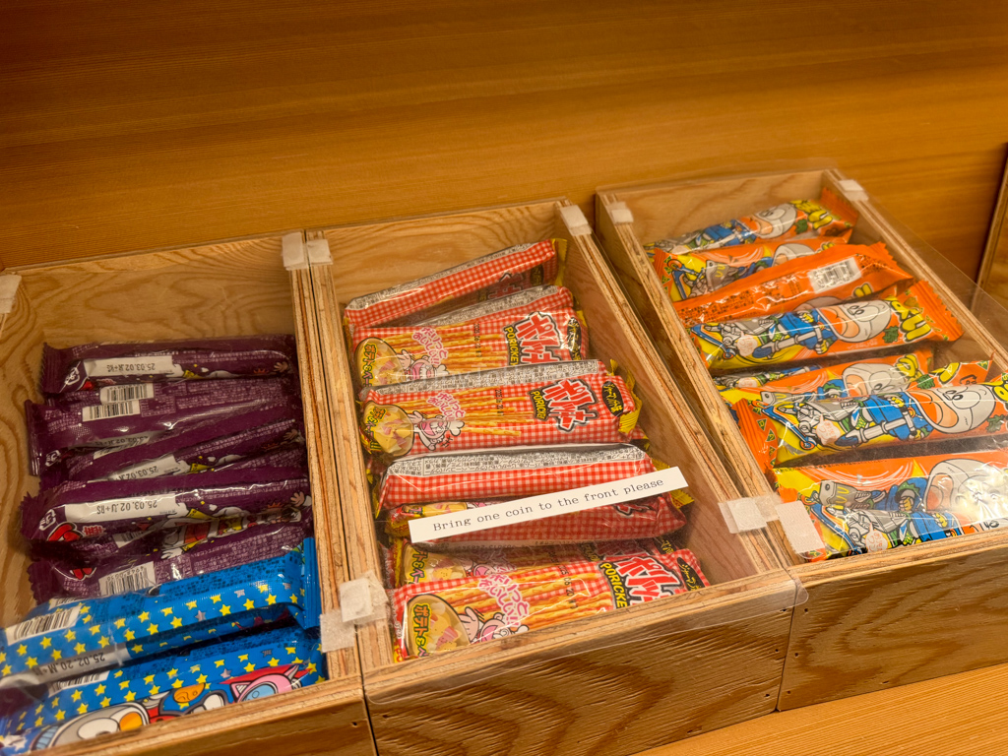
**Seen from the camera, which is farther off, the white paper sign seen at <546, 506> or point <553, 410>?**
point <553, 410>

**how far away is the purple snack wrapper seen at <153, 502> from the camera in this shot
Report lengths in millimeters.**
521 mm

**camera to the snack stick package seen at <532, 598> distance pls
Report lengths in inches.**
18.7 in

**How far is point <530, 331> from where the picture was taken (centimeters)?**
60.4 cm

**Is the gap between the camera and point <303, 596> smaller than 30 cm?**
no

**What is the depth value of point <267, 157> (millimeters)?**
604 mm

